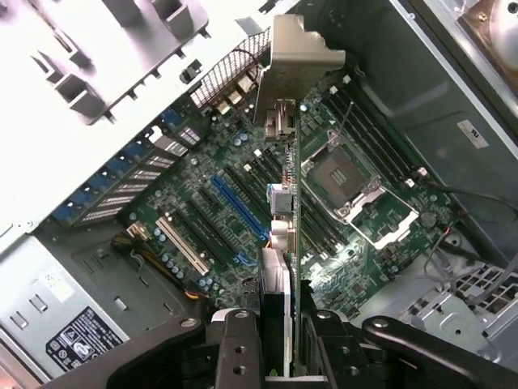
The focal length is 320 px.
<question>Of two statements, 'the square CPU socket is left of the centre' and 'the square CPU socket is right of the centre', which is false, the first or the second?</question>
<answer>The first.</answer>
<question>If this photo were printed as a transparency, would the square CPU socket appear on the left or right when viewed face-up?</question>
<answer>Right.</answer>
